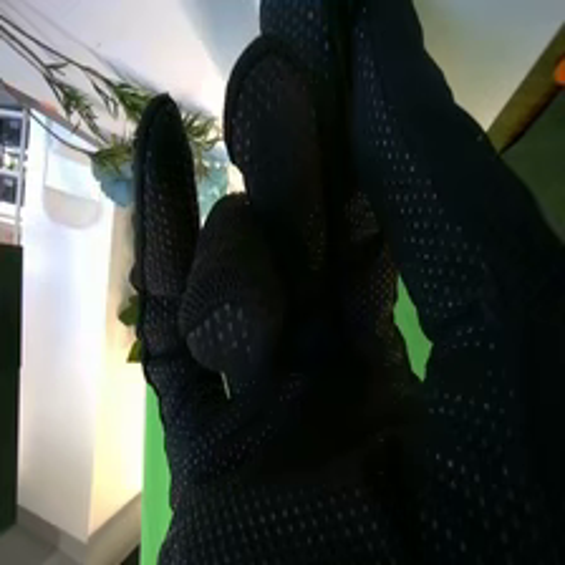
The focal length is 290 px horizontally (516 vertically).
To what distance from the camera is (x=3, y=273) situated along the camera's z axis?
58.8 cm

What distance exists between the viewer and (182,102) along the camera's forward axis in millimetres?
159

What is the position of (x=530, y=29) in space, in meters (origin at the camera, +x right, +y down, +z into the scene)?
(0.077, -0.044, 0.088)

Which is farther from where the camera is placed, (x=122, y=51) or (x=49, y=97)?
(x=49, y=97)

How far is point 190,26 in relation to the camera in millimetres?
114

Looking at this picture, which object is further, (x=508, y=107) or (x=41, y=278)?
(x=41, y=278)

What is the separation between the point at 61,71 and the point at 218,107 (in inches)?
3.45

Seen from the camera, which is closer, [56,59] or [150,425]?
[56,59]

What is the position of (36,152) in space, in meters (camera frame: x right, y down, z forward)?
(-2.158, -0.624, 2.451)

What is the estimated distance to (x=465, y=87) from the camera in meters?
0.11

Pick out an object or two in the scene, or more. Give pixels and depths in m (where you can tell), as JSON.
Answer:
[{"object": "light blue bloom", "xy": [117, 180]}, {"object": "leafy sprig", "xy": [94, 94], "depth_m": 0.166}]

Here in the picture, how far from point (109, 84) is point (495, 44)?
17.7 cm

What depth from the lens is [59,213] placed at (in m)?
2.43

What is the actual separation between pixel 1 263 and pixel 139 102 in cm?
67.0

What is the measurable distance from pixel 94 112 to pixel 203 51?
0.340 ft

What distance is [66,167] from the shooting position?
2.45 m

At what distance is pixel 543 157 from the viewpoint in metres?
0.13

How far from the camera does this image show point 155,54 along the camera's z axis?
0.13 m
